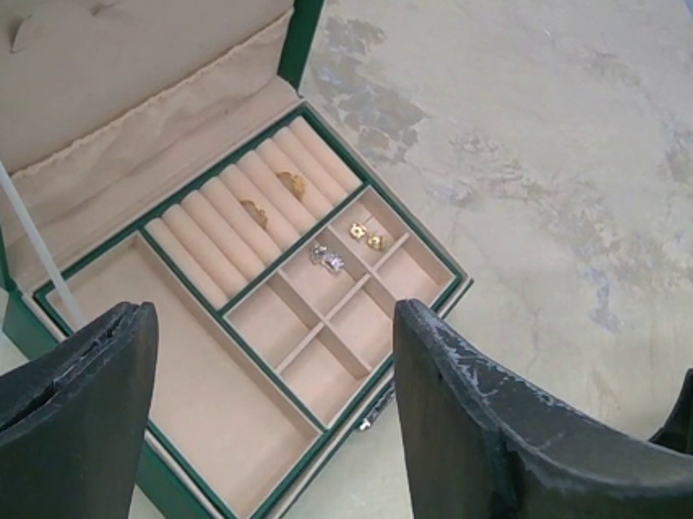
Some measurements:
Can you confirm the green jewelry box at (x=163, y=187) lies to the right of the end effector?
No
Looking at the image, is the lid situated on the gripper's left or right?
Left, that's it.
